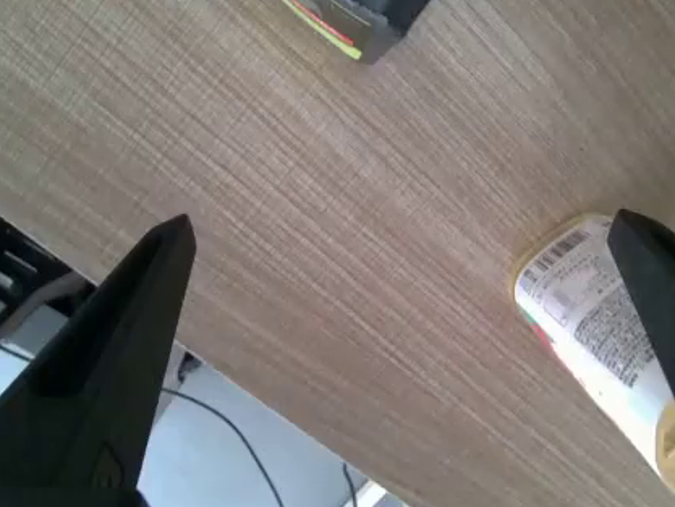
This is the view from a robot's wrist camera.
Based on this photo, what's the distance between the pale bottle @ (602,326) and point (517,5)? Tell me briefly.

The pale bottle @ (602,326) and point (517,5) are 14.1 centimeters apart.

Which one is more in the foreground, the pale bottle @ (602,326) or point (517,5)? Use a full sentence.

Measured from the camera, the closer of the pale bottle @ (602,326) and point (517,5) is the pale bottle @ (602,326).

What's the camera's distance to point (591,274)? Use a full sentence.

By my estimate, point (591,274) is 20.0 centimeters from the camera.

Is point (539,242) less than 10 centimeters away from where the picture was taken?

nope

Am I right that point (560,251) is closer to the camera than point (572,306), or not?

nope

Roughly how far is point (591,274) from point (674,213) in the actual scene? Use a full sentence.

The vector from point (591,274) to point (674,213) has a length of 8.7 centimeters.

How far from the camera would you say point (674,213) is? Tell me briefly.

The z-distance from the camera to point (674,213) is 25.0 centimeters.

